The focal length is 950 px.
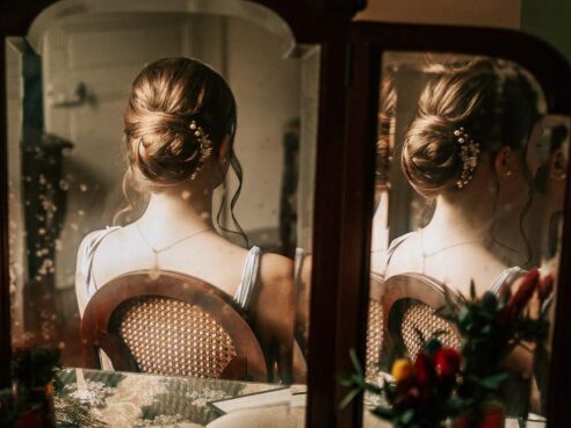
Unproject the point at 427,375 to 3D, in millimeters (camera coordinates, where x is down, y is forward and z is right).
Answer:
(187, 1133, 163)

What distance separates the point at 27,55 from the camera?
48.1 inches

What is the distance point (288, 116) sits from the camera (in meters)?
1.23

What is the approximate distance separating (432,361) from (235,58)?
17.7 inches

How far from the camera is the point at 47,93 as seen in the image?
1233mm

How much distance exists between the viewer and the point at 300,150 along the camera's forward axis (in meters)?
1.23

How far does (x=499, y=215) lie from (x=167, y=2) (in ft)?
1.61

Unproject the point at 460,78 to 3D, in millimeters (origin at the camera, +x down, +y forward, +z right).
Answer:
(-163, 1177, 207)

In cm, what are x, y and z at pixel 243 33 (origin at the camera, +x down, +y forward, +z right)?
(-23, 122, -5)

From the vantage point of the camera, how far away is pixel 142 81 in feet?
4.10

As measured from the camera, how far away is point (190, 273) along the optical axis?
4.23 feet

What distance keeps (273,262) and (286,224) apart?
0.06 meters

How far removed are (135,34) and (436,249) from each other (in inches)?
18.6

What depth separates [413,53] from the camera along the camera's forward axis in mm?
1178

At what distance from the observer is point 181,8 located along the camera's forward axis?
3.97 feet

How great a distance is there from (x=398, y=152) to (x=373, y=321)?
0.22m

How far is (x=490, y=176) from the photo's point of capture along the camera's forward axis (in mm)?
1200

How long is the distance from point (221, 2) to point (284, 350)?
0.47m
